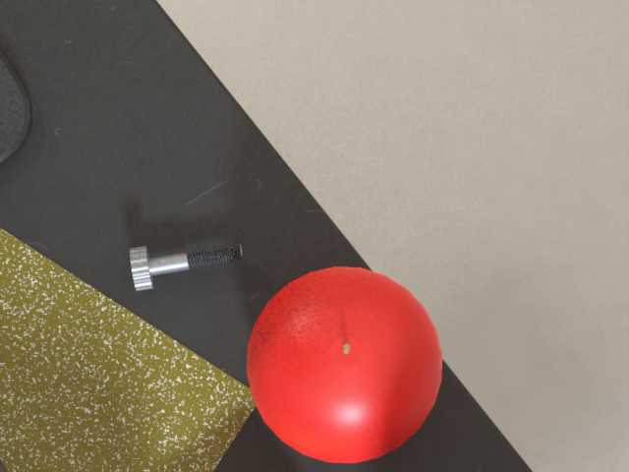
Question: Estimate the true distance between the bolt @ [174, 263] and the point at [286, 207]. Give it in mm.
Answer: about 58 millimetres

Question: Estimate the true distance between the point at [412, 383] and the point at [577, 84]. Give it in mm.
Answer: about 1040 millimetres

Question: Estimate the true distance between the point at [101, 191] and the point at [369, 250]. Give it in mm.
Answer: about 879 millimetres

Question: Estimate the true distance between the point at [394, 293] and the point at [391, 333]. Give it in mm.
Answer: about 21 millimetres

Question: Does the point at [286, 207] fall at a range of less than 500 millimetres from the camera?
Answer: no

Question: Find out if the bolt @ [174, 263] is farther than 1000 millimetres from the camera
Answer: no

